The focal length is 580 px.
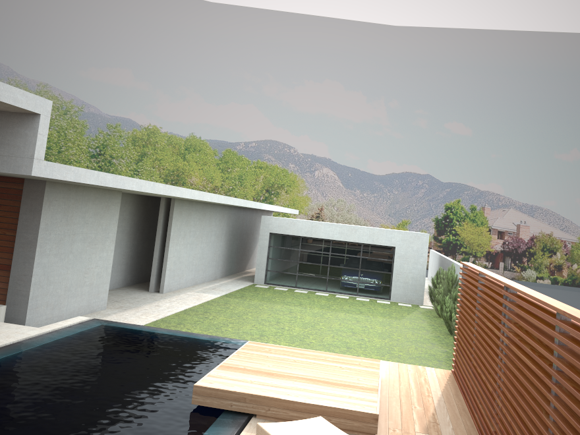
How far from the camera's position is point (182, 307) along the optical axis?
1634 cm

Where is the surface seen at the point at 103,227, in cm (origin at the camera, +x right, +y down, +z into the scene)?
(-447, 23, 1411)

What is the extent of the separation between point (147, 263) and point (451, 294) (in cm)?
1031

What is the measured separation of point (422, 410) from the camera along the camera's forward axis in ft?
23.9

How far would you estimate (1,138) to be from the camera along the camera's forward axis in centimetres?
872

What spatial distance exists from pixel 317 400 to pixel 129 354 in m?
3.26

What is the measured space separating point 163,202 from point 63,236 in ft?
20.4

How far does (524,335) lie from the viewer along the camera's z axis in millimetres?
4902

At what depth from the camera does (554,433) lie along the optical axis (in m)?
3.90

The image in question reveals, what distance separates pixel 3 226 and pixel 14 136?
3.97 metres

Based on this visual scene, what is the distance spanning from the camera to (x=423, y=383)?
8561mm

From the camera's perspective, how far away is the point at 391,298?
23197 millimetres

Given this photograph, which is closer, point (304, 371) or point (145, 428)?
point (145, 428)

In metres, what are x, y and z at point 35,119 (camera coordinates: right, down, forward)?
(-3.78, -1.46, 8.63)

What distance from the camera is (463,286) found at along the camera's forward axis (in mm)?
8942

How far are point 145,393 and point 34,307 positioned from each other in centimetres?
602

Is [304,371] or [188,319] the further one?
[188,319]

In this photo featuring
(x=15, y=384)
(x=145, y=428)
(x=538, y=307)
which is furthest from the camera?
(x=15, y=384)

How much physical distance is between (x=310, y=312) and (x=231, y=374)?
11.2m

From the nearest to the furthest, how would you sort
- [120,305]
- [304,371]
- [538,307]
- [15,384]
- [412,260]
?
1. [538,307]
2. [15,384]
3. [304,371]
4. [120,305]
5. [412,260]

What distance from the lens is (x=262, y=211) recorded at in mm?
31183

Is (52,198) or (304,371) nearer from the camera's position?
(304,371)

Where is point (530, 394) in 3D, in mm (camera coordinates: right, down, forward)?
(1907, 1397, 4727)
